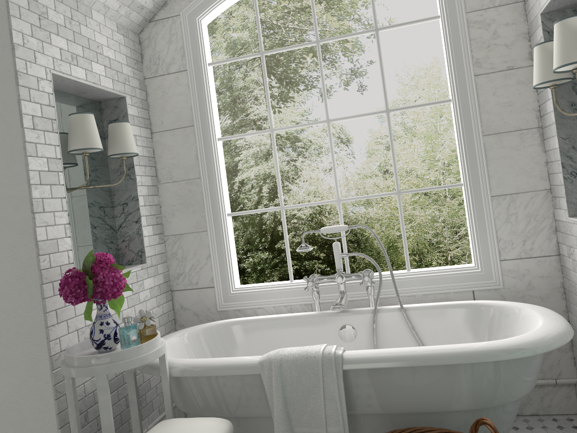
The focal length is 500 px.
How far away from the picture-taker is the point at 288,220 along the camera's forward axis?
8.54 m

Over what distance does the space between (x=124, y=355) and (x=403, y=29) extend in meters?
7.28

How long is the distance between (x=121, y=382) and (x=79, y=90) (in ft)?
5.60

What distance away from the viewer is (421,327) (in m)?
2.80

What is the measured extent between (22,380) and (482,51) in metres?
3.03

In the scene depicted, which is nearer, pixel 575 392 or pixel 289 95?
pixel 575 392

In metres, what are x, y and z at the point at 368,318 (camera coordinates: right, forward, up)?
(0.46, 2.88, -0.71)

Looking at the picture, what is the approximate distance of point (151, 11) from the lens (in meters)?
3.43

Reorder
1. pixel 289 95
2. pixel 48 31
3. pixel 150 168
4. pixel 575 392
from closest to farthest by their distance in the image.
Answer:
1. pixel 48 31
2. pixel 575 392
3. pixel 150 168
4. pixel 289 95

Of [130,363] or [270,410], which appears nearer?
[130,363]

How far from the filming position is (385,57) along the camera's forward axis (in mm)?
8110

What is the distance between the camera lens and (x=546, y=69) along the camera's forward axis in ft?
7.97

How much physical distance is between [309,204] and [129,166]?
3.93 feet

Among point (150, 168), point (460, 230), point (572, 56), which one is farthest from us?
point (460, 230)

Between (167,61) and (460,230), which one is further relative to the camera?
(460,230)

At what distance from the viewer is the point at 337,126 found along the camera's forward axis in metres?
8.31

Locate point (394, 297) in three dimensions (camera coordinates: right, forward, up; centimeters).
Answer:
(66, 313, -64)

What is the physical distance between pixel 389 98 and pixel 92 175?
595 centimetres

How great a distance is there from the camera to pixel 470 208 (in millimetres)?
3009

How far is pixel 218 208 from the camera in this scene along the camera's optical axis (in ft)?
11.1

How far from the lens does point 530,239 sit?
9.63ft

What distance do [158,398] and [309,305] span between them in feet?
3.65

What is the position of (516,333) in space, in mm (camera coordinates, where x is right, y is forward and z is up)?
(1142, 2502, -691)
